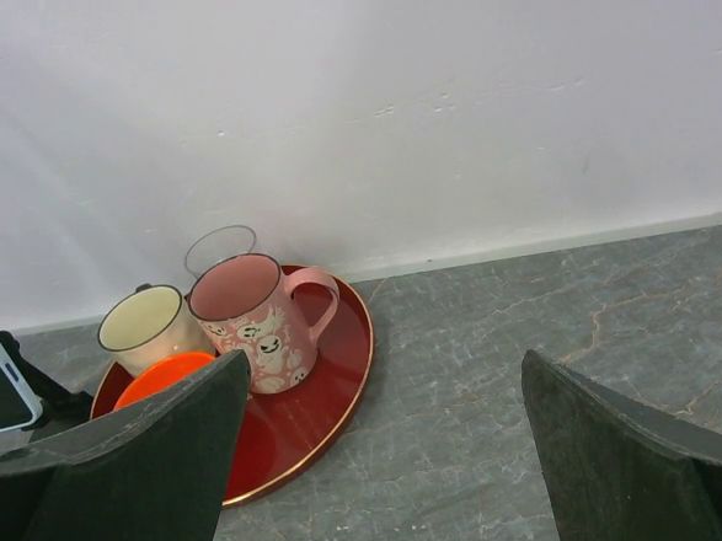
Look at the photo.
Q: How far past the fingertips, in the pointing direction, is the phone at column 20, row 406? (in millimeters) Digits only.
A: 124
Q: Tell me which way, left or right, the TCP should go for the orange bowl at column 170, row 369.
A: left
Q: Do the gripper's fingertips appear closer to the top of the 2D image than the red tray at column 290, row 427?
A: Yes
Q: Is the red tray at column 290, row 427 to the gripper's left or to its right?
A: left
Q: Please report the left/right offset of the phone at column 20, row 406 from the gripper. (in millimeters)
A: left by 332
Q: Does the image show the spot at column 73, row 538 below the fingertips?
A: Yes
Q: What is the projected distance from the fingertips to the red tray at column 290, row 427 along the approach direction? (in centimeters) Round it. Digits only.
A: 12
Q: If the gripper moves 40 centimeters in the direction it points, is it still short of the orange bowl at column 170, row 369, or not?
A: No
